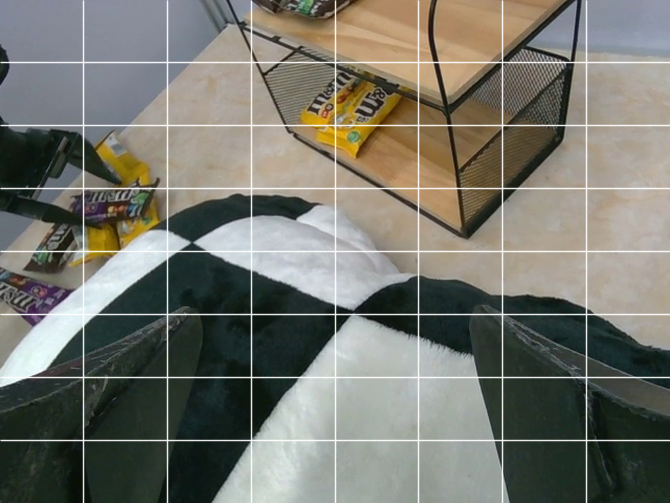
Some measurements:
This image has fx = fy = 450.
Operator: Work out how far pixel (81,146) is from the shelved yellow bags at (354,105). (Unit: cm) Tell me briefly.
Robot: Close to 32.7 centimetres.
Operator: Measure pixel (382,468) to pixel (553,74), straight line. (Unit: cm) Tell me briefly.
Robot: Straight line: 39.7 centimetres.
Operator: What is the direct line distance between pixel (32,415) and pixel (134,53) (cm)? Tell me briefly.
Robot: Somewhere around 87.4 centimetres.
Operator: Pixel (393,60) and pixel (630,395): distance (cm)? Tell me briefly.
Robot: It's about 33.2 centimetres.
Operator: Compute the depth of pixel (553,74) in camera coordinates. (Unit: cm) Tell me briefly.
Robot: Roughly 41.9 centimetres from the viewpoint.
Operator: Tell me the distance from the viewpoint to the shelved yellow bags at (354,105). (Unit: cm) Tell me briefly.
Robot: Maybe 54.8 centimetres.
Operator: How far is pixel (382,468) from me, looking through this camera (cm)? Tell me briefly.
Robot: It's roughly 17.8 centimetres from the lens.
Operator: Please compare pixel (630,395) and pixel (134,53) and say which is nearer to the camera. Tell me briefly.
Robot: Pixel (630,395) sits closer.
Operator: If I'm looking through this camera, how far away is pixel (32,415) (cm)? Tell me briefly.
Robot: Pixel (32,415) sits about 6.9 centimetres away.
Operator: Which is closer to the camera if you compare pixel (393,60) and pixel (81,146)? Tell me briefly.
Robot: Pixel (393,60) is closest.
